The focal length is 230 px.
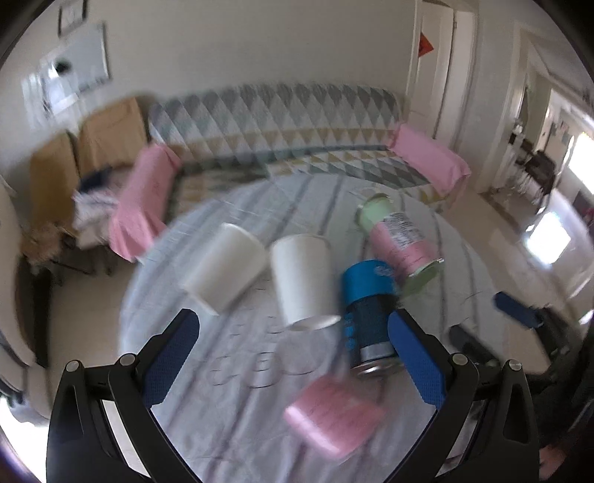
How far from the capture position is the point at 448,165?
3.305 feet

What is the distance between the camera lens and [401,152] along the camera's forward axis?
1316 millimetres

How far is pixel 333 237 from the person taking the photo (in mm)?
333

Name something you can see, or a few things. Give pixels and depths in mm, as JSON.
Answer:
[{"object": "pink cup", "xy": [332, 418], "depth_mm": 131}]

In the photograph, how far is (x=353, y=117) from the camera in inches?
48.64

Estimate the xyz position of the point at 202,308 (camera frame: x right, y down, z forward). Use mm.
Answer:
(-106, 75, 250)

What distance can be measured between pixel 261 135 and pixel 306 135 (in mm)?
263

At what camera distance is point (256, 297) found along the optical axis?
10.42 inches

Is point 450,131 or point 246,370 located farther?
point 450,131

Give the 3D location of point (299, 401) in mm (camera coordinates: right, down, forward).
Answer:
(6, 121, 147)

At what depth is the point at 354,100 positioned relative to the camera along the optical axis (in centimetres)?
119.1

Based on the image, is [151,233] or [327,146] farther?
[327,146]

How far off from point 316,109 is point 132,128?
1072mm

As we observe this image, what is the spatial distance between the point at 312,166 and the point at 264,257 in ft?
3.409

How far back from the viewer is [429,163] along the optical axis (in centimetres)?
112.5

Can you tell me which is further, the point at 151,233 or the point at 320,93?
the point at 320,93

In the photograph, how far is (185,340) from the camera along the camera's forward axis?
0.090 metres

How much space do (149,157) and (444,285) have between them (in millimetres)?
1175
